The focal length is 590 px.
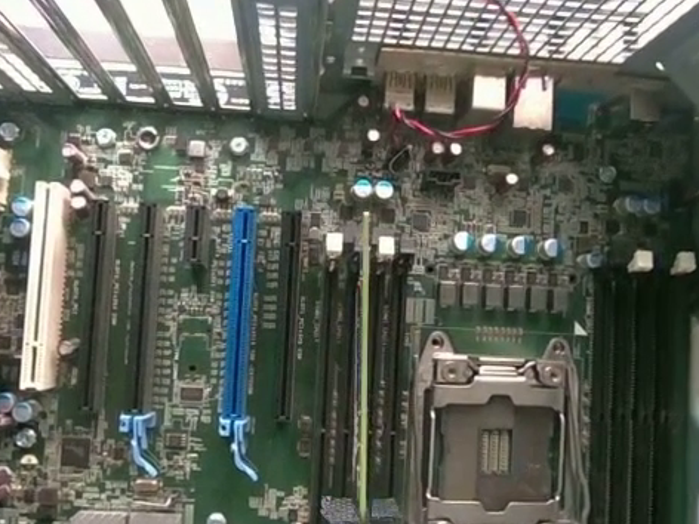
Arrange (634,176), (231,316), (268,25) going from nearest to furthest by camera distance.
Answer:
(268,25) < (231,316) < (634,176)

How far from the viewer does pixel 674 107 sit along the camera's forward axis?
278mm

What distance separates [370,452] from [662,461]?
0.134 meters

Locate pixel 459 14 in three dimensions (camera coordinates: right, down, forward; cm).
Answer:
(3.9, -8.7, 21.2)

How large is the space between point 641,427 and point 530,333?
0.214ft

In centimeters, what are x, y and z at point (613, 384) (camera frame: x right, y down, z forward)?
(12.0, 5.6, 26.5)

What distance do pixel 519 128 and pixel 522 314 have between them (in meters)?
0.082

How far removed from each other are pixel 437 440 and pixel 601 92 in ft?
0.558

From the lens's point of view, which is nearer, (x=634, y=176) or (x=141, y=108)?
(x=141, y=108)

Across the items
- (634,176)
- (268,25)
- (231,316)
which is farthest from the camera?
(634,176)

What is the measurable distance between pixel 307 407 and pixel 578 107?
183 mm

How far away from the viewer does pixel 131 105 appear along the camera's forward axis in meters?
0.258

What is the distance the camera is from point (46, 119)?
256 mm

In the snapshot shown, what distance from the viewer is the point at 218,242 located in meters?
0.257

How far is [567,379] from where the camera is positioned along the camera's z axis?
260mm

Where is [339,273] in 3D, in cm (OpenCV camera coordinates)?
(-0.4, 0.5, 25.6)

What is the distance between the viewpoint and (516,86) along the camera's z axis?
0.810 ft

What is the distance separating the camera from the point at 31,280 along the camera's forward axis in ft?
0.765

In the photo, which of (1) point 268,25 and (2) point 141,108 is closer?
(1) point 268,25

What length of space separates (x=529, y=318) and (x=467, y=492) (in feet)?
0.270

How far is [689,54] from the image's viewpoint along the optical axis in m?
0.220

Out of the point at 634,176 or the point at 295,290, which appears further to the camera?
the point at 634,176

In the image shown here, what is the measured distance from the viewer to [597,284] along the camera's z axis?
0.884 feet
